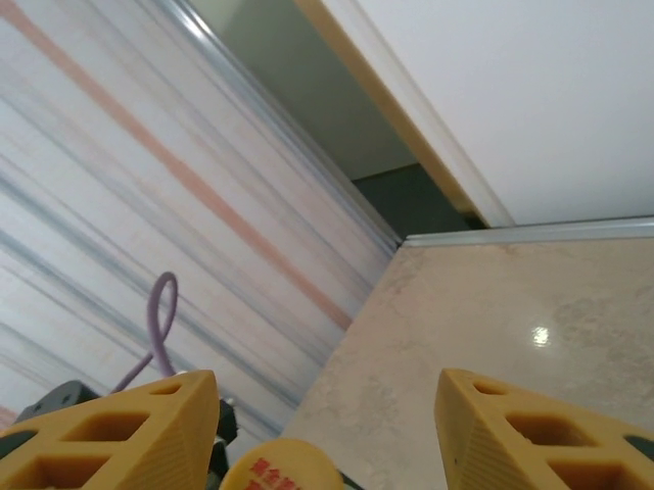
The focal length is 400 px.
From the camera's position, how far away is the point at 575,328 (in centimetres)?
56.0

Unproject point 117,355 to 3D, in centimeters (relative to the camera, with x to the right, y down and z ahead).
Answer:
(-39.1, 21.3, 75.3)

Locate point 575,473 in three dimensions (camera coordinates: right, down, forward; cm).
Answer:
(3.7, 3.4, 5.9)

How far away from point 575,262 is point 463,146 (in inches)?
11.86

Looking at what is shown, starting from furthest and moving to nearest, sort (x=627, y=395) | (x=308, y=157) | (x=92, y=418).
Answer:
1. (x=308, y=157)
2. (x=627, y=395)
3. (x=92, y=418)

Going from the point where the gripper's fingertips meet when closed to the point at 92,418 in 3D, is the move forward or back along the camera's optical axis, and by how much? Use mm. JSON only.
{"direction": "back", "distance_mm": 23}

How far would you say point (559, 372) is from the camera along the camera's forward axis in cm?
53.3

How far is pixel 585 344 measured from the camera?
535 millimetres

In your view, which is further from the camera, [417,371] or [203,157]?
[203,157]

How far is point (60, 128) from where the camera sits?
0.71 metres

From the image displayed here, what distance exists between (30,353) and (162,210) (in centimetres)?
33.5

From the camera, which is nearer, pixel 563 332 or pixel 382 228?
pixel 563 332

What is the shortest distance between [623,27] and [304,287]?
73.0 cm

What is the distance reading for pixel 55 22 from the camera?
70.5 centimetres

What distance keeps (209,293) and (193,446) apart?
80.1 cm

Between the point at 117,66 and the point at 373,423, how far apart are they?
806mm

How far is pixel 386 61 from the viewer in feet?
2.41

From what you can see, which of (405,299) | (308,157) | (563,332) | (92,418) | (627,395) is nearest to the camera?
(92,418)

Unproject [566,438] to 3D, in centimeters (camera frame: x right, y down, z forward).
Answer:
(4.1, 3.3, 6.8)

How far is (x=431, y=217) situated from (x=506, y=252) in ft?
6.20

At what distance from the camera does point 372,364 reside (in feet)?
2.62

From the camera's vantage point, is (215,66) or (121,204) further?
(215,66)

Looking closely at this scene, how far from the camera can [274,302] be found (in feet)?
3.02

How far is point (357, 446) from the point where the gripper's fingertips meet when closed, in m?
0.67

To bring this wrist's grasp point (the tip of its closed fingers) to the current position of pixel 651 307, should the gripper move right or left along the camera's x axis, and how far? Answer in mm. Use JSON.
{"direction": "right", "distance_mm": 416}

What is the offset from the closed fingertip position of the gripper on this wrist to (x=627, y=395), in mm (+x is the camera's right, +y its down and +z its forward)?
(349, 143, 367)

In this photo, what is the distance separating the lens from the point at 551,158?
0.70 m
